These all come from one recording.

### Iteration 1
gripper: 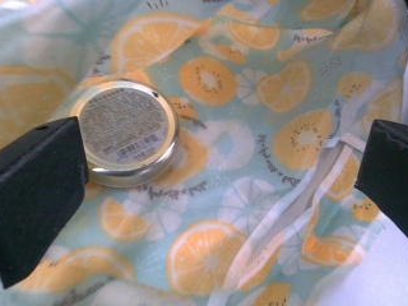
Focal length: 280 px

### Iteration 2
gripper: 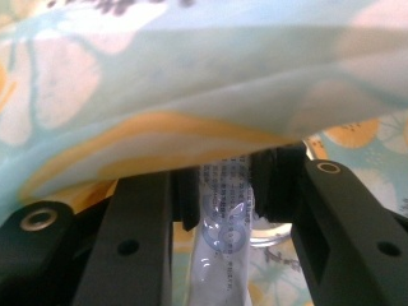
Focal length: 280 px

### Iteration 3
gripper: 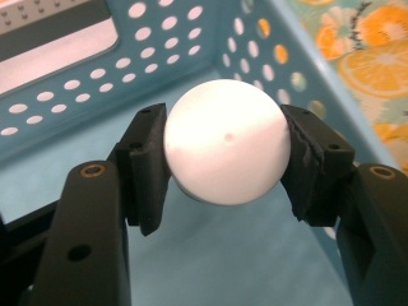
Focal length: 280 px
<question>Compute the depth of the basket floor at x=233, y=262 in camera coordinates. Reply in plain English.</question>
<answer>Along the camera's viewing axis, the basket floor at x=233, y=262 is 16.7 cm out.</answer>
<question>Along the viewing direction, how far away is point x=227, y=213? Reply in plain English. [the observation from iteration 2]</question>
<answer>The camera sees point x=227, y=213 at a depth of 9.5 cm.</answer>
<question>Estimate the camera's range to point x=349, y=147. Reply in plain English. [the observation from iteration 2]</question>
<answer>Along the camera's viewing axis, point x=349, y=147 is 17.1 cm out.</answer>
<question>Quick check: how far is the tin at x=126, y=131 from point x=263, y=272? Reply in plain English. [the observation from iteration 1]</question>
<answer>Between the tin at x=126, y=131 and point x=263, y=272, the distance is 12.0 cm.</answer>
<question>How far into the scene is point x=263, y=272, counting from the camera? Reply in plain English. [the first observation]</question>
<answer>Point x=263, y=272 lies at roughly 17.1 cm from the camera.</answer>
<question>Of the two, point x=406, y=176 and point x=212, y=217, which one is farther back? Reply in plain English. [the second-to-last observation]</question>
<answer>Ranking point x=406, y=176 and point x=212, y=217 by depth, the farther comes out as point x=406, y=176.</answer>
